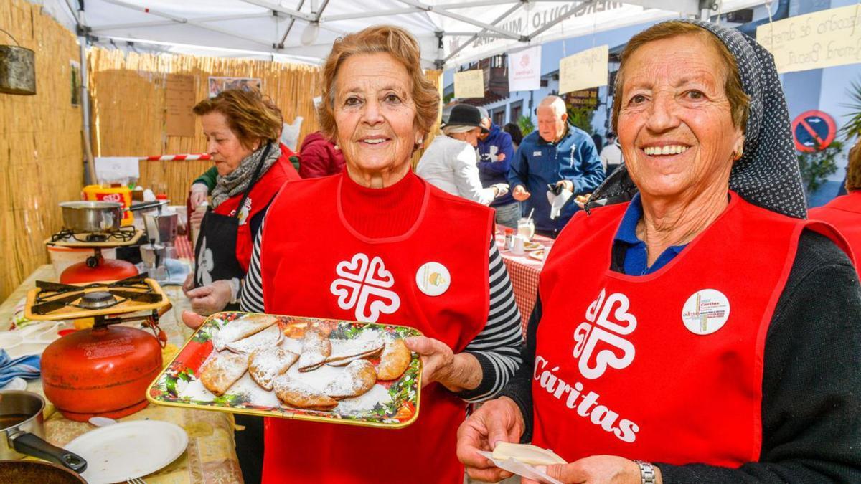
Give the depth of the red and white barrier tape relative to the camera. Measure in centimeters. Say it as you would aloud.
Four hundred seventy-seven centimetres.

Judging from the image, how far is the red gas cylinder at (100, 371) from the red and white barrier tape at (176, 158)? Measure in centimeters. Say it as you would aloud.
Three hundred seventy-two centimetres.

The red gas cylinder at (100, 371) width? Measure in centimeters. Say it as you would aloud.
Twenty-seven centimetres.

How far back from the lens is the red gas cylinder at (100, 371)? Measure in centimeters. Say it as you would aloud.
One hundred thirty-seven centimetres.

